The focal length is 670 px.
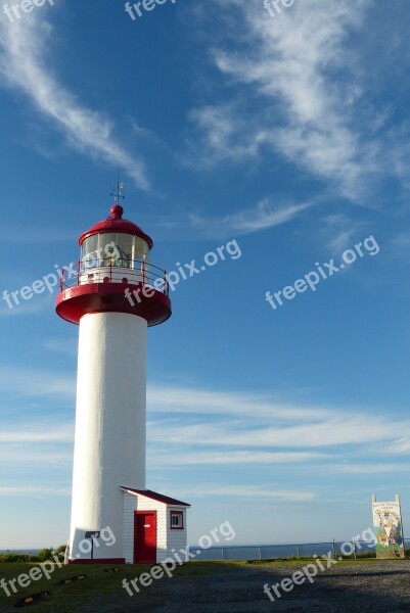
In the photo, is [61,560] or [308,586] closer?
[308,586]

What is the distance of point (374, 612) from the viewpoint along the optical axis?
11.8 meters

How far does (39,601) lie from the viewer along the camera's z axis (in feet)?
47.2

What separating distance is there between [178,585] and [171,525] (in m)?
9.54

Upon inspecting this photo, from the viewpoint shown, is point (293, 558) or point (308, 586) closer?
point (308, 586)

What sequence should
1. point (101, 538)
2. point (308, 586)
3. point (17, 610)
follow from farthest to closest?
point (101, 538) > point (308, 586) > point (17, 610)

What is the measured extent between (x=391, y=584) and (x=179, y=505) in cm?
1250

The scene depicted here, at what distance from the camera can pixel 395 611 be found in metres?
11.8

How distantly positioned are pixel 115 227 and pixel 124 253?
1.27 meters

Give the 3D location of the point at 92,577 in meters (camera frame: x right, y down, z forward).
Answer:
(-3.23, 7.81, 19.12)

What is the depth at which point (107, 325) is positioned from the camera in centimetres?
2903

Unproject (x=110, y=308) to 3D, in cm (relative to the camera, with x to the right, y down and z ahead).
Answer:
(-411, 7, 2906)

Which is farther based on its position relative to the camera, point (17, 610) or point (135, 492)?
point (135, 492)

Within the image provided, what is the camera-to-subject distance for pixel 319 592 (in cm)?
1479

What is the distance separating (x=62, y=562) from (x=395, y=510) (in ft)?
50.3

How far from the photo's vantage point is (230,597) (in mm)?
14562

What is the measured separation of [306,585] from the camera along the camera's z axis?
15.9 metres

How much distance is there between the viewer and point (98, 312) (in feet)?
96.1

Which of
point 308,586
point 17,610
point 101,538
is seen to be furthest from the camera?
point 101,538

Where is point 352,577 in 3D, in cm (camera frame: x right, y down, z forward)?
(389, 718, 1759)

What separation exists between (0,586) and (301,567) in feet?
31.0

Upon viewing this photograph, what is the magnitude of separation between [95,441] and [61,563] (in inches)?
194

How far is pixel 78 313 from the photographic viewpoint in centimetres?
3006
